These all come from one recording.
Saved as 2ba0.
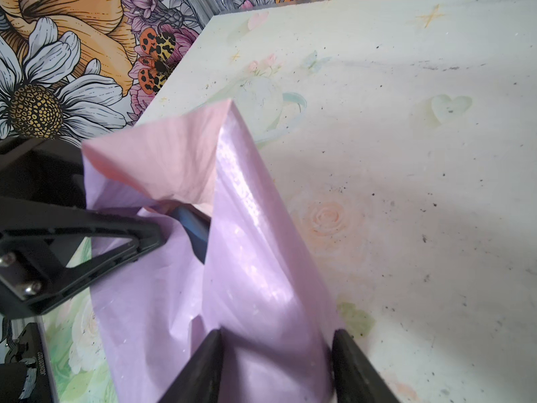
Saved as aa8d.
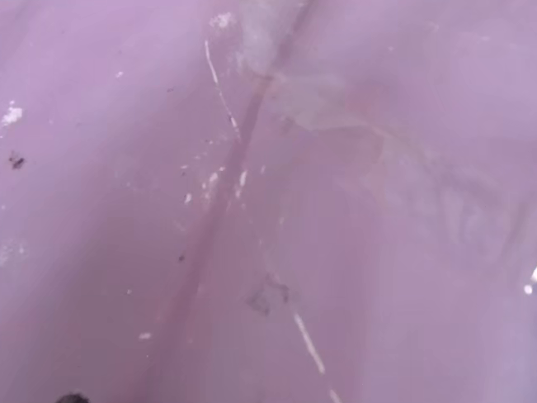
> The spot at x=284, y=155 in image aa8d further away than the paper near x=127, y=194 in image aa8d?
no
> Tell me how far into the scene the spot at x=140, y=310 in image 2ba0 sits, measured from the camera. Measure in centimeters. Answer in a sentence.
The spot at x=140, y=310 in image 2ba0 lies at roughly 12.7 centimeters from the camera.
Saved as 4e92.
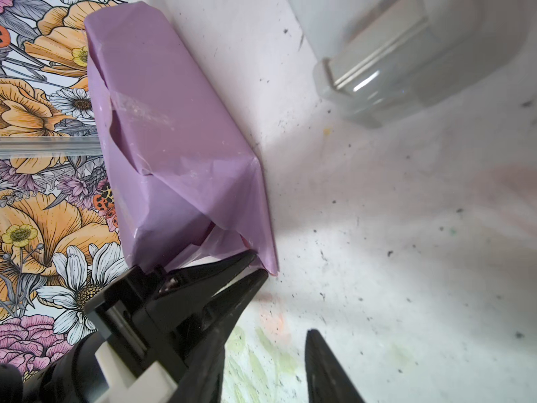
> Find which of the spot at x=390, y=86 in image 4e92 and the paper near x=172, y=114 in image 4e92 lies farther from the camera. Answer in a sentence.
From the camera's viewpoint, the farther of the spot at x=390, y=86 in image 4e92 and the paper near x=172, y=114 in image 4e92 is the paper near x=172, y=114 in image 4e92.
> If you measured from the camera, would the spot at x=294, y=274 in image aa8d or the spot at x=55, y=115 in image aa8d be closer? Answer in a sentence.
Of the spot at x=294, y=274 in image aa8d and the spot at x=55, y=115 in image aa8d, the lower depth value goes to the spot at x=294, y=274 in image aa8d.
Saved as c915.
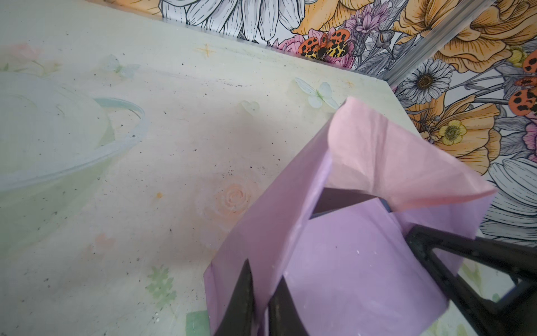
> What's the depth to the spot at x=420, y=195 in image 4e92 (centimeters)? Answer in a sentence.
From where the picture was taken, the spot at x=420, y=195 in image 4e92 is about 9.6 centimeters away.
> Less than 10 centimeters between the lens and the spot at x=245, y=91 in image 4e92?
no
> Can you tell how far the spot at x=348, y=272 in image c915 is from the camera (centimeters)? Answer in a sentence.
Relative to the camera, the spot at x=348, y=272 in image c915 sits at a depth of 11.7 centimeters.
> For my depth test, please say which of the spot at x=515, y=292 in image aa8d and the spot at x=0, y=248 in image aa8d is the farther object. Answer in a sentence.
Looking at the spot at x=515, y=292 in image aa8d and the spot at x=0, y=248 in image aa8d, the one further back is the spot at x=0, y=248 in image aa8d.
